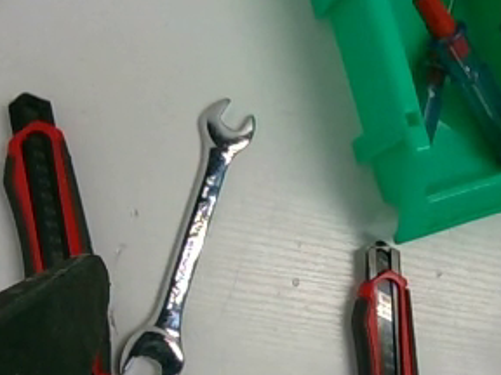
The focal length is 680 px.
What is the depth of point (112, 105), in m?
0.353
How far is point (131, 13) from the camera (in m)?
0.364
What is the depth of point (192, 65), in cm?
36.9
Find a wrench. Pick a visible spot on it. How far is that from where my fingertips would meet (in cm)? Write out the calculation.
Where the fingertips would meet: at (305, 270), depth ≈ 14.9 cm
Wrench: at (157, 342), depth ≈ 33.8 cm
Forward = object depth - fingertip depth = 33.8 - 14.9 = 18.9 cm
Right of the fingertips ≈ -8.1 cm
Down from the fingertips ≈ 5.7 cm
Straight-line distance = √(forward² + right² + down²) = √(18.9² + (-8.1)² + 5.7²) = 21.3 cm
